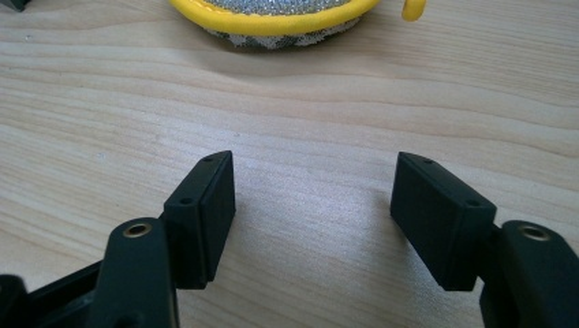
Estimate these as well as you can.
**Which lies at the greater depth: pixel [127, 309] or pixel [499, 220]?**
pixel [499, 220]

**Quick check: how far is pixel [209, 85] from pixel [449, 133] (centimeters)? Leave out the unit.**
10.8

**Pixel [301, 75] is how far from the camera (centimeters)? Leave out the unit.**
14.0

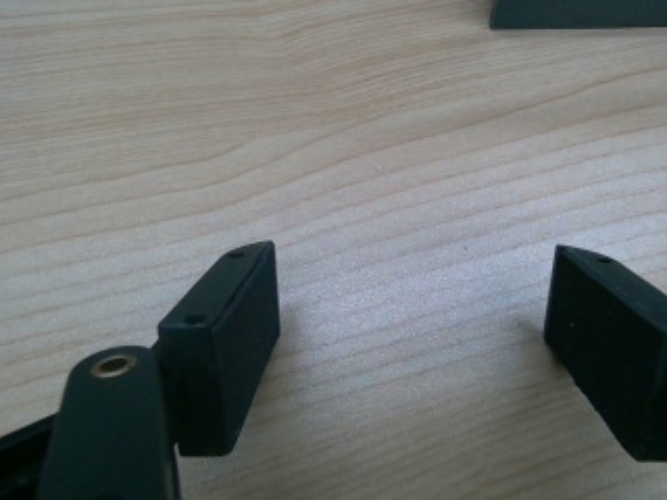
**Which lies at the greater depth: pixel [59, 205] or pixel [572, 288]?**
pixel [59, 205]

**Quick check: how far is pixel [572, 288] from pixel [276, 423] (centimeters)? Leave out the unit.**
6.7

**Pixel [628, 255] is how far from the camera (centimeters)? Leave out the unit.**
11.4

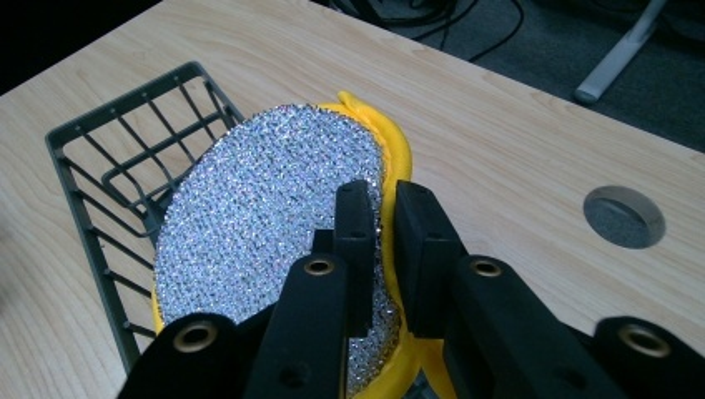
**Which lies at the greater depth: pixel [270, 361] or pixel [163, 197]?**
pixel [163, 197]

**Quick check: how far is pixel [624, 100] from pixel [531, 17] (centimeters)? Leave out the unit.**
51.0

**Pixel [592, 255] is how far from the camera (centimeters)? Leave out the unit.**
23.3

